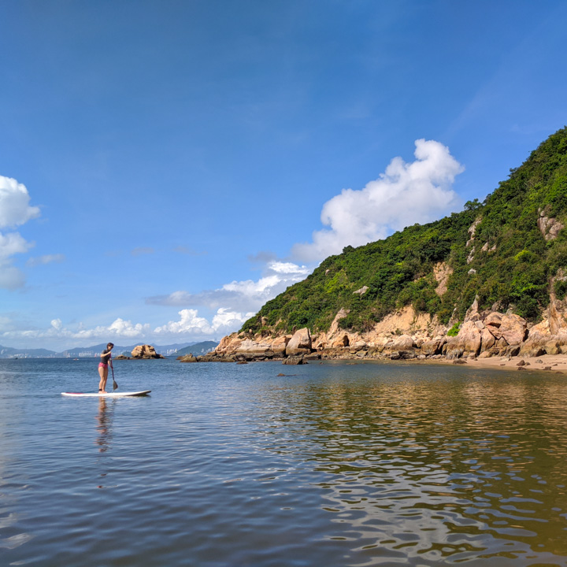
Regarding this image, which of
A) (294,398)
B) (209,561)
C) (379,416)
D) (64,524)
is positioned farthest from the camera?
(294,398)

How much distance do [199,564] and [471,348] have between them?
54769 mm

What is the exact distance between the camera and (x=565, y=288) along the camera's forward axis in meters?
45.8

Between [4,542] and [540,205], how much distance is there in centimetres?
6765

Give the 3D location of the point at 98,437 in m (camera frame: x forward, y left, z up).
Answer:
(13.64, 5.99, -4.99)

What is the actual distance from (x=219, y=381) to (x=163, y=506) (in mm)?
32938

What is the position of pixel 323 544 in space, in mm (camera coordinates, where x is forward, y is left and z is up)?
(5730, -542, -3557)

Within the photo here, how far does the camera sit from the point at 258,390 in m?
28.9

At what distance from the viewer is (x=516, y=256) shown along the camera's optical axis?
193ft

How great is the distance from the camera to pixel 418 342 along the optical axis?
232ft

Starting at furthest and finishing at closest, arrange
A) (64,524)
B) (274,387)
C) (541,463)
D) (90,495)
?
(274,387) > (541,463) > (90,495) > (64,524)

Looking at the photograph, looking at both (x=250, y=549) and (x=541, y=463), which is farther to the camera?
(x=541, y=463)

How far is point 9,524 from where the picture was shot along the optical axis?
6582 millimetres

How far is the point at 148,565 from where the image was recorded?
526cm

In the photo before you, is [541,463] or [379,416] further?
[379,416]

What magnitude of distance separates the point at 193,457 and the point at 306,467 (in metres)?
3.00

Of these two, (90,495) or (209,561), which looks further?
(90,495)

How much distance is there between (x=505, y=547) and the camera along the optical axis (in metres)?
5.52

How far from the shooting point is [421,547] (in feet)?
18.3

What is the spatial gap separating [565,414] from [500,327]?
1594 inches

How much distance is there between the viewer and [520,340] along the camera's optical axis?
49.5 meters

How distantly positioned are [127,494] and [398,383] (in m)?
25.5

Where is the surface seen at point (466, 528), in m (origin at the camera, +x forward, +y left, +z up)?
(6.15, -2.68, -3.59)
